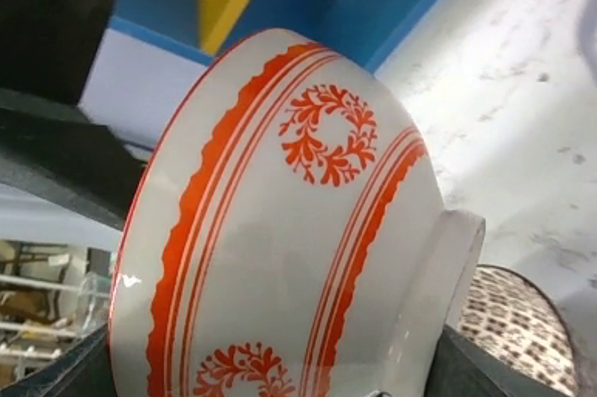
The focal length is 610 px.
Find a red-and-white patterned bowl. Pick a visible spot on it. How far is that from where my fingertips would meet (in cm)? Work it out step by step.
Where the fingertips would meet: at (277, 334), depth ~ 14.9 cm
Red-and-white patterned bowl: at (296, 264), depth ~ 11.4 cm
Ahead = object depth - fingertip depth = 11.4 - 14.9 = -3.5 cm
Right of the fingertips ~ 0.4 cm
Down from the fingertips ~ -1.8 cm
Straight-line distance = sqrt(ahead**2 + right**2 + down**2) = sqrt((-3.5)**2 + 0.4**2 + (-1.8)**2) = 4.0 cm
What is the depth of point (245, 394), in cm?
12.1
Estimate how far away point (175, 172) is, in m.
0.114
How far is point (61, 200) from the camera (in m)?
0.148
